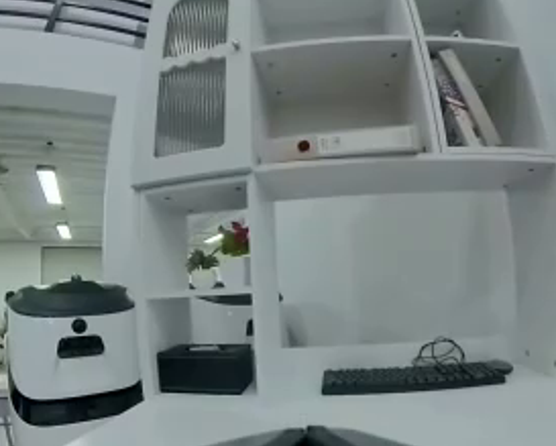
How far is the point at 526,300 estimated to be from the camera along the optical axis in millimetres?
657

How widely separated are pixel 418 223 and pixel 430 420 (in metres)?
0.812

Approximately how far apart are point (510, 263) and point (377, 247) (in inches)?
21.33

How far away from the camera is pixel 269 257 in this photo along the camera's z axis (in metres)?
0.754

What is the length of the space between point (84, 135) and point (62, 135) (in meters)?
0.216

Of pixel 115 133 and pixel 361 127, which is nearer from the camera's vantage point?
pixel 361 127

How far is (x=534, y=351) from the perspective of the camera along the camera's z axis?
593 mm

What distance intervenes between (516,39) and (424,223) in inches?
26.58

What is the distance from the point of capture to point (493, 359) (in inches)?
26.18

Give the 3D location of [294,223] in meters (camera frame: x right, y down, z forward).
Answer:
(0.090, -0.002, 1.719)

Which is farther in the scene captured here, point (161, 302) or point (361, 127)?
point (361, 127)

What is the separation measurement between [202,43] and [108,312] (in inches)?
37.02

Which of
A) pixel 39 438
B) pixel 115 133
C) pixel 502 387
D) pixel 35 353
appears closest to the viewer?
pixel 502 387

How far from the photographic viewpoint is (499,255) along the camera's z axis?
0.841 metres

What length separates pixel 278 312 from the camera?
789mm

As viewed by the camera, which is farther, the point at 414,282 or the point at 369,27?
the point at 414,282

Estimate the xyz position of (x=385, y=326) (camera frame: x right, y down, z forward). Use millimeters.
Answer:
(448, 423, 1168)

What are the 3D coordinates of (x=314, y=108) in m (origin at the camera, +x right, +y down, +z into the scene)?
(0.108, -0.352, 0.933)

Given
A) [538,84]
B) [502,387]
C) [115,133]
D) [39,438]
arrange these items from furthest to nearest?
[115,133] → [39,438] → [538,84] → [502,387]

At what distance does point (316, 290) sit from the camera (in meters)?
1.529

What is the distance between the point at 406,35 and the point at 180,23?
0.592 metres

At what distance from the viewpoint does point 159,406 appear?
567mm

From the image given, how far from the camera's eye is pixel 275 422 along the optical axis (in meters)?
0.478
